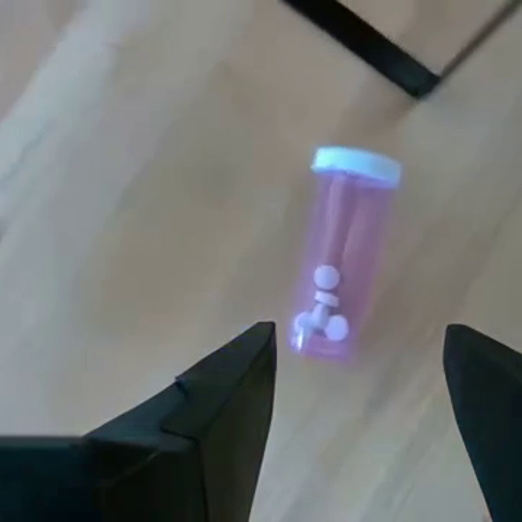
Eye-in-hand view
The pink bottle seen at [344, 250] lies ahead of the gripper tips, along the gripper axis, by 0.066 m.
Getting the TCP in line with the pink bottle seen at [344, 250] takes 0.004 m to the left and 0.002 m up.
